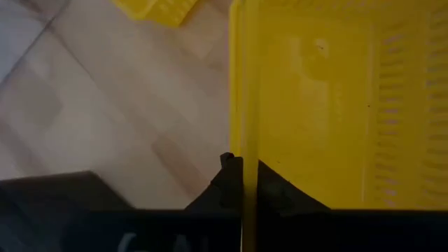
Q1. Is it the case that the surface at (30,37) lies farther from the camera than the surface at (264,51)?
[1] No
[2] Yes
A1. 2

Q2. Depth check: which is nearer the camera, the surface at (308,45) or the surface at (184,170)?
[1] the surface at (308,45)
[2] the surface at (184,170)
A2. 1

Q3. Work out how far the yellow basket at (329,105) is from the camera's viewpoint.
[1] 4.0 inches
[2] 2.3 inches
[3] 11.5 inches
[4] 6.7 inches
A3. 4

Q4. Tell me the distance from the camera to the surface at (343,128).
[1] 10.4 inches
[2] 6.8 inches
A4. 2

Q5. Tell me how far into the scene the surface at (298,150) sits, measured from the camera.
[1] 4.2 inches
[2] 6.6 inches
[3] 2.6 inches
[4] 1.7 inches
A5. 2

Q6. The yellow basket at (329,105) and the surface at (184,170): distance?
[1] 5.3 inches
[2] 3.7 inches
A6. 1

